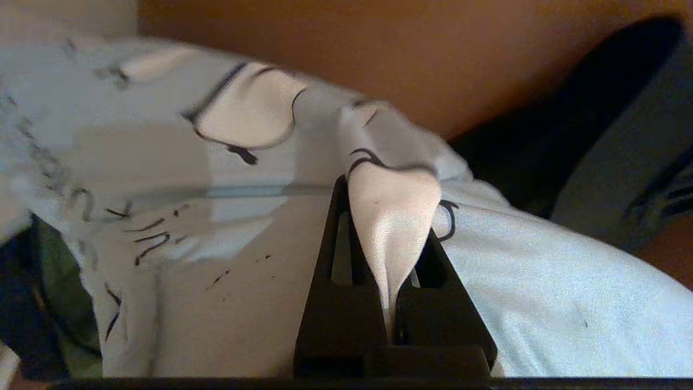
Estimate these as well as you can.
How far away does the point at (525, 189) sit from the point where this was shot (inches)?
16.3

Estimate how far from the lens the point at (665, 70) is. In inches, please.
12.8

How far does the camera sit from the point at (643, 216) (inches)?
16.6

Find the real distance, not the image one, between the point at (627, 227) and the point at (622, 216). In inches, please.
1.0

